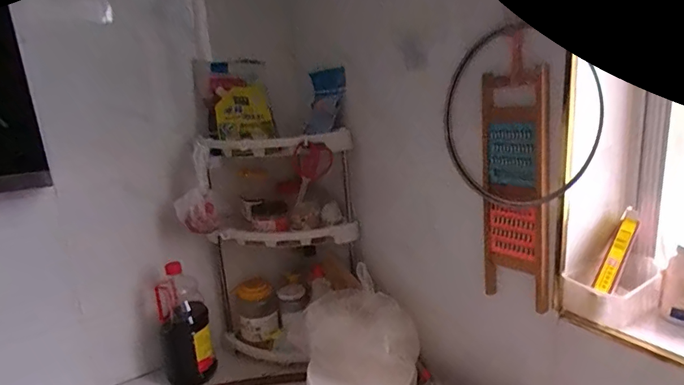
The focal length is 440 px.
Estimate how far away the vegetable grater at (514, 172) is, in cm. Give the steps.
Endpoints: (518, 32), (543, 313)
True size ≈ 40.3 cm
Size in pixels = √((543 − 518)² + (313 − 32)²) = 282 px
Distance = focal length × true size ÷ size in pixels = 440 × 40.3 ÷ 282 = 62.9 cm
